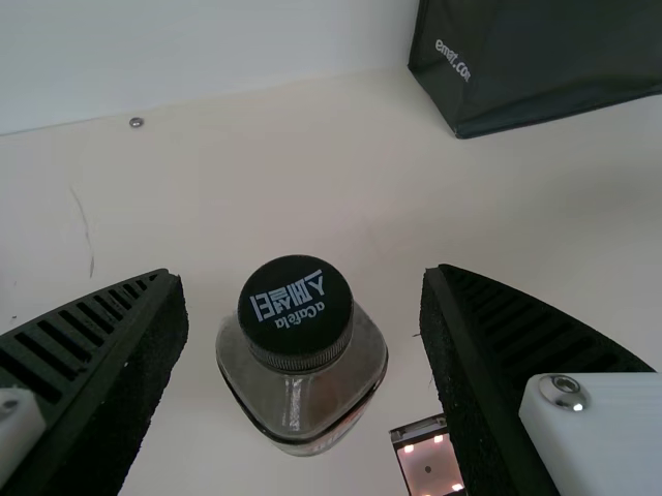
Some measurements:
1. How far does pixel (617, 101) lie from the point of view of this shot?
The depth is 44.8 cm.
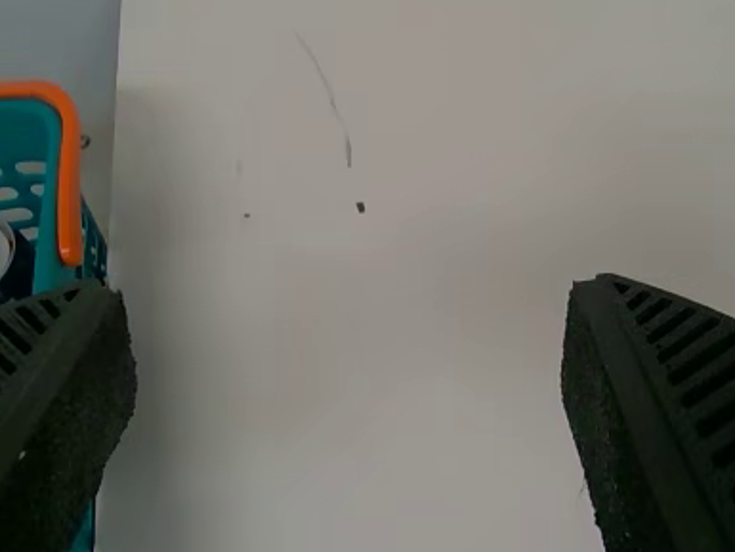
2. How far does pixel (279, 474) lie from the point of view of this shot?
The depth is 32.1 cm.
